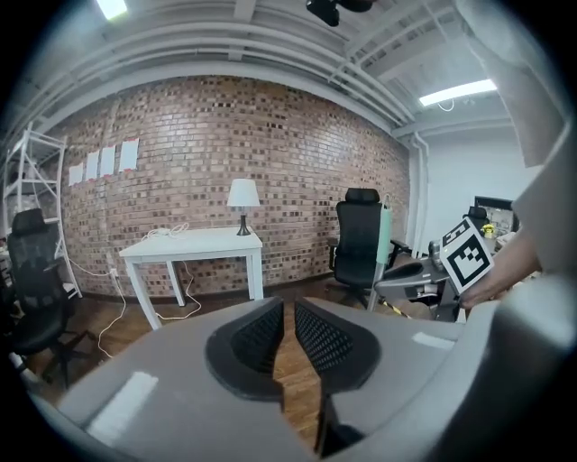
As seen in the photo, which lies farther from the camera: the surface at (307, 190) or the surface at (368, 135)? Reply in plain English.
Answer:
The more distant is the surface at (368, 135).
How much distance separates the camera from the broom near (385, 235)? Reply in plain English.
Answer:
I'd estimate 0.17 metres.
How far does the camera sit from the surface at (402, 241)? Reply in plain English.
Answer:
That's 2.45 metres.
The surface at (306, 207) to the broom near (385, 235), how far? Reply in plain English.
Answer:
1.30 metres
Is the surface at (306, 207) more remote from the camera than the surface at (190, 260)?
Answer:
Yes.
